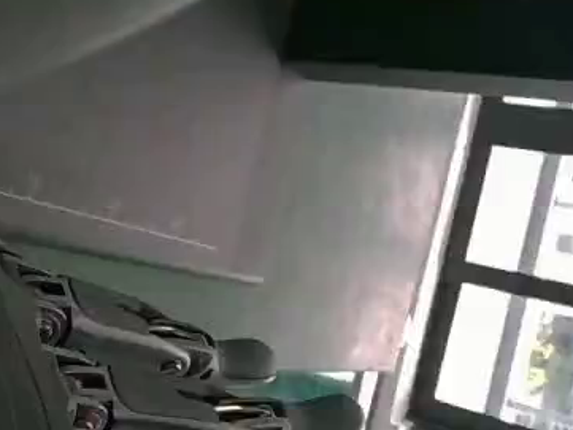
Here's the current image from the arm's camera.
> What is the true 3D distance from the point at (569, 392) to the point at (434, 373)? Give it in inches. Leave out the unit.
18.7
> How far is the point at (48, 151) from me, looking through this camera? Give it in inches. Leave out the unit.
12.8
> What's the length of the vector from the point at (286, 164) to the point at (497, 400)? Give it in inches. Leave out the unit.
85.7
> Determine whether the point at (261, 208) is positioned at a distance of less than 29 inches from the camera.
Yep.
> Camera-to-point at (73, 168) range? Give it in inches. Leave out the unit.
13.4
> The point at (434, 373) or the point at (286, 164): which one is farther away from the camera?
point at (434, 373)
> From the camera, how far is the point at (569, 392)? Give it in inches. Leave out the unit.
90.3
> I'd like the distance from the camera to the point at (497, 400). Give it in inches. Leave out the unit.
94.5
